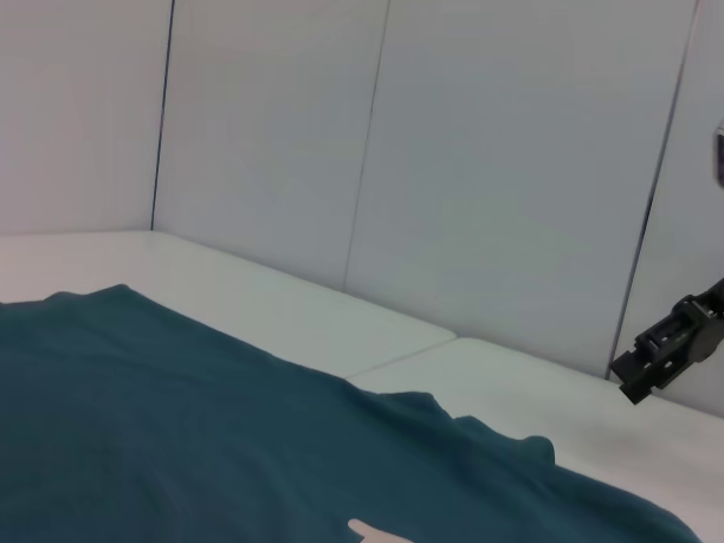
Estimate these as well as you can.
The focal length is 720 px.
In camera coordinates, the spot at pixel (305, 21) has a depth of 105 centimeters.
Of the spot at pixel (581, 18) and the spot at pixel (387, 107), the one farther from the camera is the spot at pixel (387, 107).
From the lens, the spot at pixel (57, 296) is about 77 centimeters away.
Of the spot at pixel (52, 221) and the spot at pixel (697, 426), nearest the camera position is the spot at pixel (697, 426).
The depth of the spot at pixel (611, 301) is 86 centimeters.
